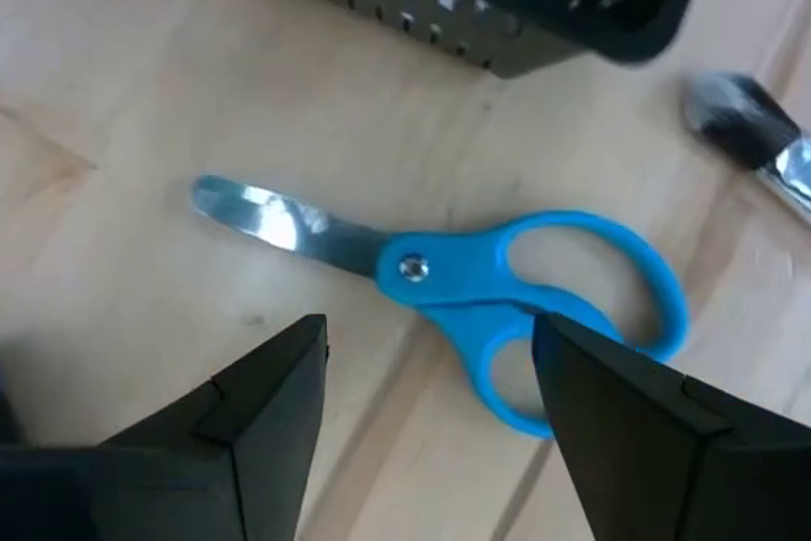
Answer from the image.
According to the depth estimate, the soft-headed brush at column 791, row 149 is one hundred thirty-one millimetres from the camera.
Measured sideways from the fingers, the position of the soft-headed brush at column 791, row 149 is ninety-two millimetres right.
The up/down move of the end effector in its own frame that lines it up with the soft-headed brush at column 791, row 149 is thirty-five millimetres up.
